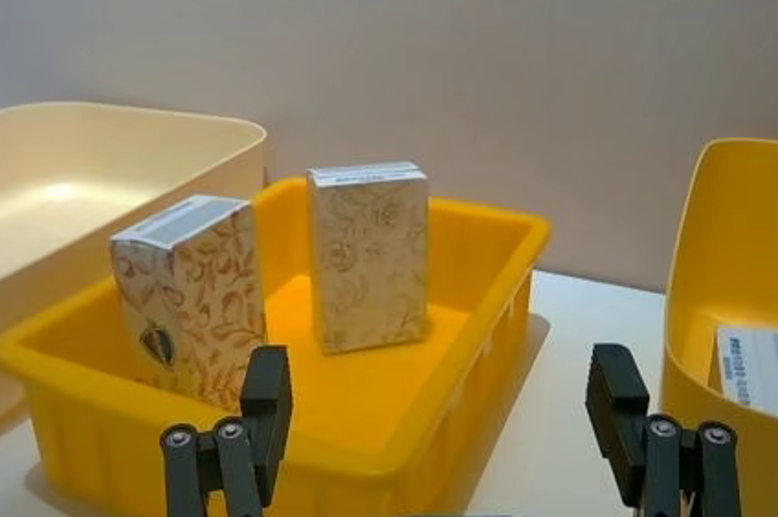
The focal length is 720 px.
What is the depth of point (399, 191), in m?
0.384
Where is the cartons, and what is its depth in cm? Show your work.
Location: (189, 297)
Edge pixels: (124, 311), (261, 296)
Size in pixels = √((261 − 124)² + (311 − 296)²) = 138 px
Physical size ≈ 6.5 cm
Depth = focal length × physical size ÷ size in pixels = 720 × 6.5 ÷ 138 = 33.9 cm
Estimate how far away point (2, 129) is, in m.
0.606
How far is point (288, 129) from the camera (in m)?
0.572
